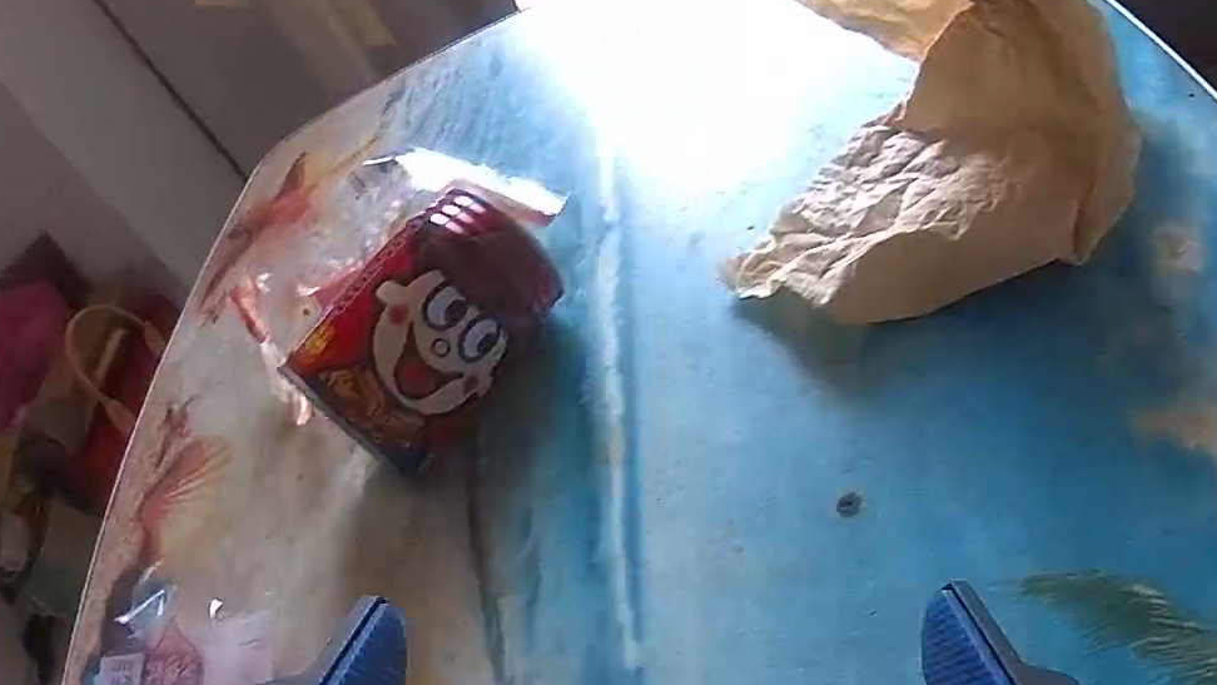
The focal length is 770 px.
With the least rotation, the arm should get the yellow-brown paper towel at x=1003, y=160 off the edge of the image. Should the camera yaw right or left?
left
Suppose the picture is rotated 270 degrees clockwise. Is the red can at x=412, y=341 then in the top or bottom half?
bottom
